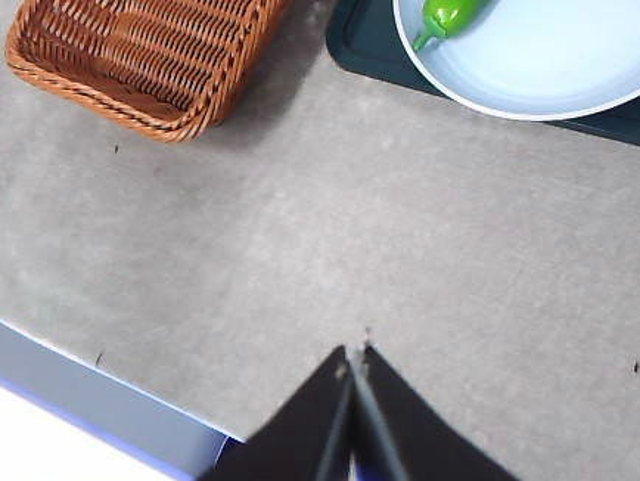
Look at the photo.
pixel (190, 21) z distance from camera: 20.0 inches
point-to-point distance pixel (409, 248)–pixel (384, 266): 0.8 inches
pixel (435, 289) distance from lens: 15.9 inches
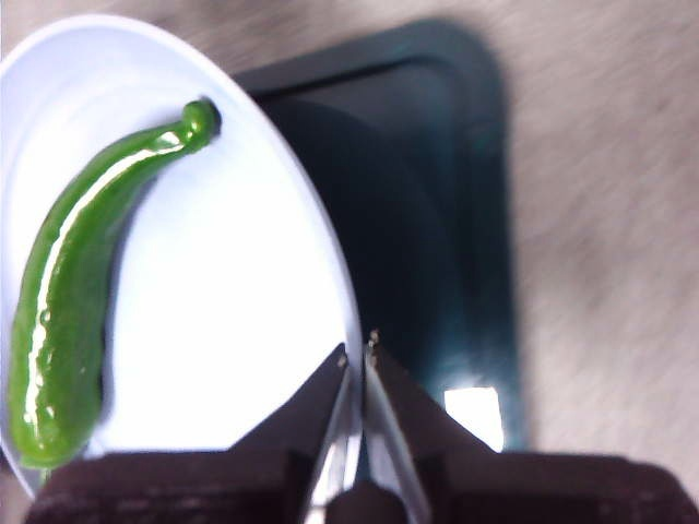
pixel (68, 24) z distance from camera: 5.6 inches
point-to-point distance pixel (68, 24)–pixel (87, 374): 5.0 inches
pixel (406, 195) distance from lens: 6.4 inches
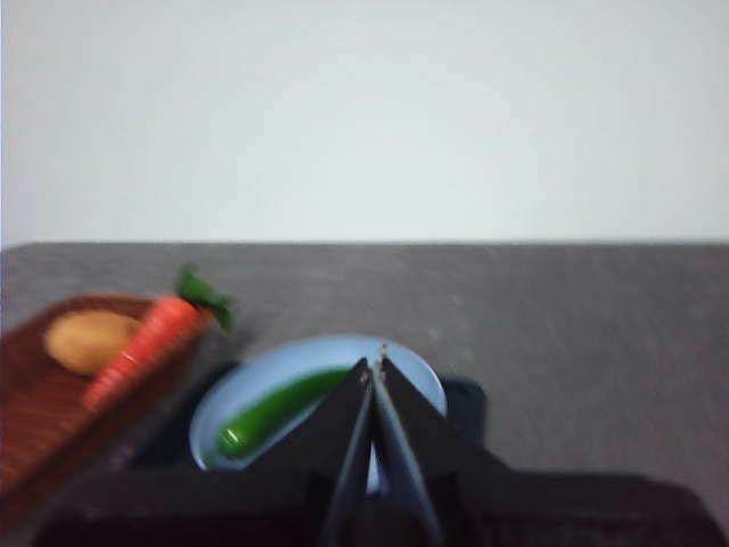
pixel (562, 104) z distance from camera: 26.4 inches
point-to-point distance pixel (623, 190)–pixel (562, 104): 5.8 inches
pixel (153, 34) distance from lens: 29.5 inches
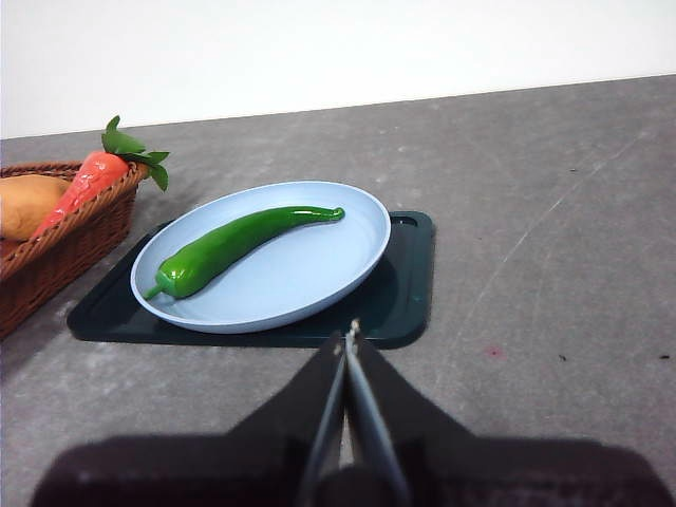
pixel (274, 361) z distance from camera: 11.8 inches
point-to-point distance pixel (263, 414)–pixel (415, 118): 24.0 inches
pixel (141, 109) distance from lens: 31.1 inches
